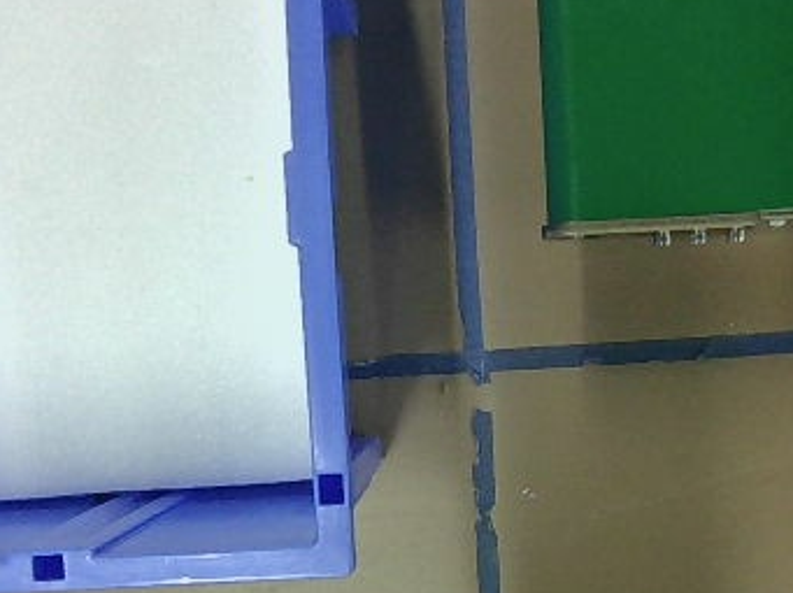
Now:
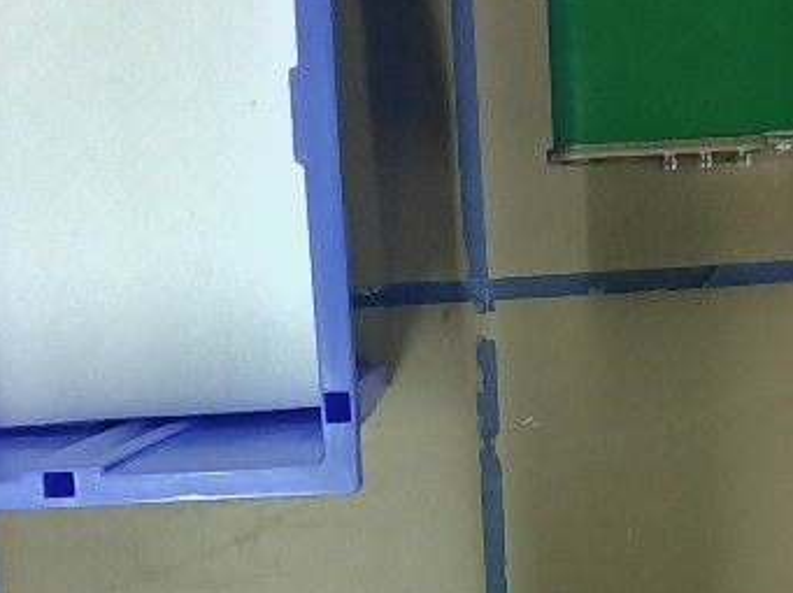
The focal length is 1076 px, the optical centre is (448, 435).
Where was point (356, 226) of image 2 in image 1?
[352, 298]
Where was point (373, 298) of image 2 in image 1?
[368, 370]
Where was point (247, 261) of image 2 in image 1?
[242, 335]
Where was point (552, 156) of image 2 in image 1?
[547, 232]
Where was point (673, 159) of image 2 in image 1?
[667, 235]
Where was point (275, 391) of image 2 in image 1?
[269, 465]
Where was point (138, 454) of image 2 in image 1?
[129, 534]
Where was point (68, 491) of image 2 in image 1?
[57, 574]
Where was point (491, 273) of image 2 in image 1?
[487, 344]
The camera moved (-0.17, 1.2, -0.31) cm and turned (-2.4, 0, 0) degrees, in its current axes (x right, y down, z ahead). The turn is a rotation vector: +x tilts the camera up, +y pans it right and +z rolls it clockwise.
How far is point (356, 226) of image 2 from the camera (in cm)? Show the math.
Same point in image 1: (352, 298)
Lens distortion: small
With the camera's turn undone = (352, 298) rotated by (2.4, 0, 0) degrees = (351, 252)
Shift in y = 252 - 226 = 26 px
Pixels from centre = 252 - 435 = -183 px
Depth = (focal length · move down - pixels from centre · move ahead) / shift = (1076 · 1.2 - (-183) · (-0.31)) / 26 = (1291.2 - 56.73) / 26 = 1234.47 / 26 = 47.5 cm
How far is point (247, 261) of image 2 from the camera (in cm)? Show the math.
Same point in image 1: (242, 335)
Lens distortion: small
With the camera's turn undone = (242, 335) rotated by (2.4, 0, 0) degrees = (241, 289)
Shift in y = 289 - 261 = 28 px
Pixels from centre = 289 - 435 = -146 px
Depth = (focal length · move down - pixels from centre · move ahead) / shift = (1076 · 1.2 - (-146) · (-0.31)) / 28 = (1291.2 - 45.26) / 28 = 1245.94 / 28 = 44.5 cm
